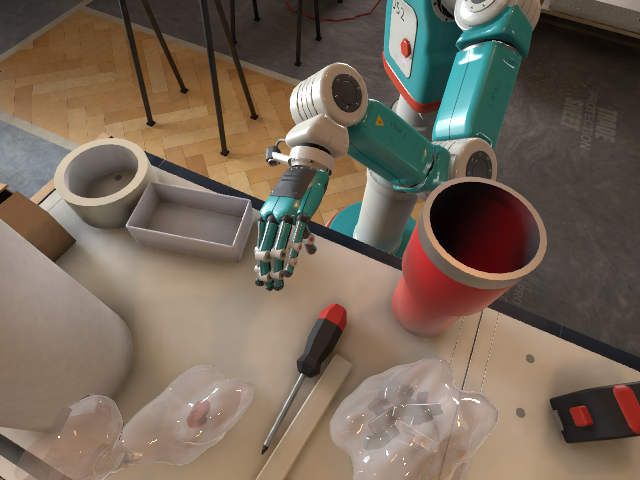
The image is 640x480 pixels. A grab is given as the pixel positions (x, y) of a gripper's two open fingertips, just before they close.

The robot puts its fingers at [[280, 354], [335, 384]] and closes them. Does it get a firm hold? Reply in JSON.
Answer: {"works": true}

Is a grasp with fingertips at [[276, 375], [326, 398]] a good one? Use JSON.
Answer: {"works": true}

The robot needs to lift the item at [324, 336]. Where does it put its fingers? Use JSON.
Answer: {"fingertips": [[284, 365], [325, 386]]}

